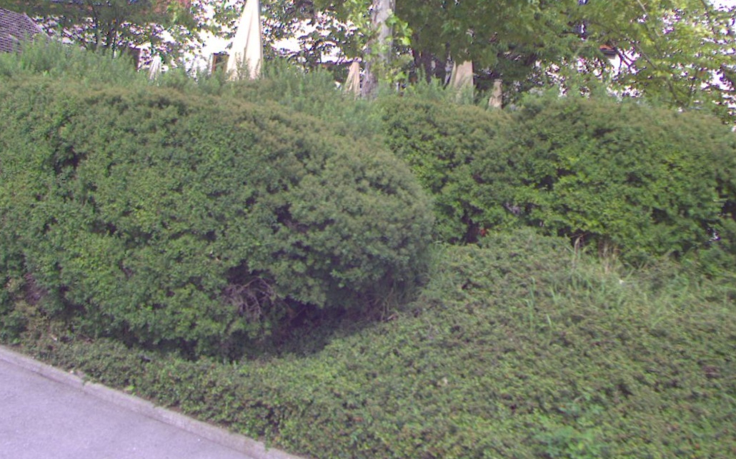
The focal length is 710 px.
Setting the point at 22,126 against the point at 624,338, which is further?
the point at 22,126

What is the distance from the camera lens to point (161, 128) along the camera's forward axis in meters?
3.81

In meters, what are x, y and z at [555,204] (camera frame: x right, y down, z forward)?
(1.27, -0.17, 4.85)

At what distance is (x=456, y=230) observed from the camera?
5.34 meters

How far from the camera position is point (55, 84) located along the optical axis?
178 inches

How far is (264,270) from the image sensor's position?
353 centimetres

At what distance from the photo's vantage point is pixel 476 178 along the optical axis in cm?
530

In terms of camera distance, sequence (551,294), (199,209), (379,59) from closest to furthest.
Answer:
(199,209) < (551,294) < (379,59)

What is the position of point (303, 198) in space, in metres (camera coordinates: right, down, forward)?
(-0.32, -0.15, 3.51)

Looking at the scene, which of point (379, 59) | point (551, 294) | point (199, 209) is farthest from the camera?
point (379, 59)

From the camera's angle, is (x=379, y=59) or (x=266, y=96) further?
(x=379, y=59)

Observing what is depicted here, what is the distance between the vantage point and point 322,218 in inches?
139

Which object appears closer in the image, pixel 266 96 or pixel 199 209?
pixel 199 209

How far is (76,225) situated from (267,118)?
4.41 feet

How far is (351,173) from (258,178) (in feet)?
1.61

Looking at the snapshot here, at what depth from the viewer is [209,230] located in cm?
359

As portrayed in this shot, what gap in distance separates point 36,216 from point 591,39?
3.73 m

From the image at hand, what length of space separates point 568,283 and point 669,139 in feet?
3.91

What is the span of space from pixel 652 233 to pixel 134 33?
22.5 metres

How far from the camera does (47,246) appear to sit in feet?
13.7

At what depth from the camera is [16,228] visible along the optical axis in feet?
14.1

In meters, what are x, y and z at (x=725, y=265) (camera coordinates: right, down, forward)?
(2.17, 0.20, 4.39)

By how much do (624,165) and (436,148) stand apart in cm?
141
